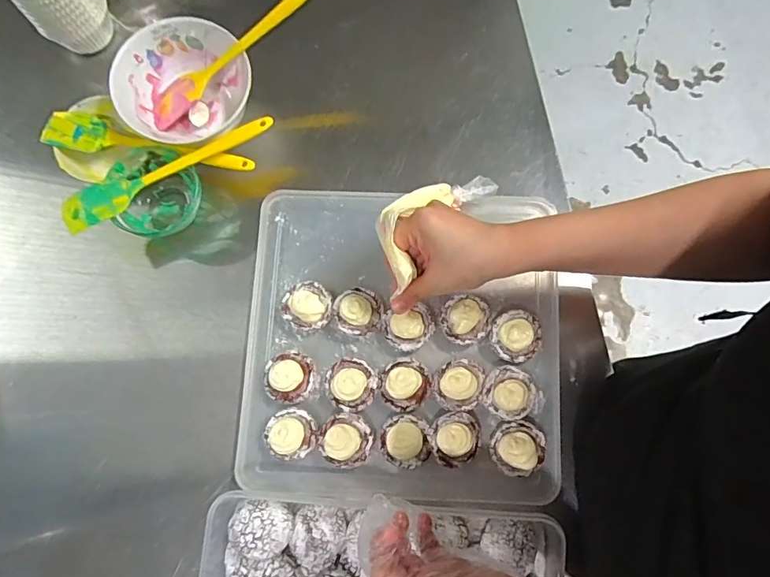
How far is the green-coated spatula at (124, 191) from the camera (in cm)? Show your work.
Endpoints: (62, 217), (272, 127)
Physical span ~ 21.6 cm
Span in pixels = sqrt((272 - 62)**2 + (217 - 127)**2) = 228 px
Focal length ~ 460 px
Depth = focal length * physical span / span in pixels = 460 * 21.6 / 228 = 43.6 cm
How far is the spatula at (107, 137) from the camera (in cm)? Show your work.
Endpoints: (48, 120), (267, 130)
Physical span ~ 21.6 cm
Span in pixels = sqrt((267 - 48)**2 + (130 - 120)**2) = 219 px
Depth = focal length * physical span / span in pixels = 460 * 21.6 / 219 = 45.4 cm
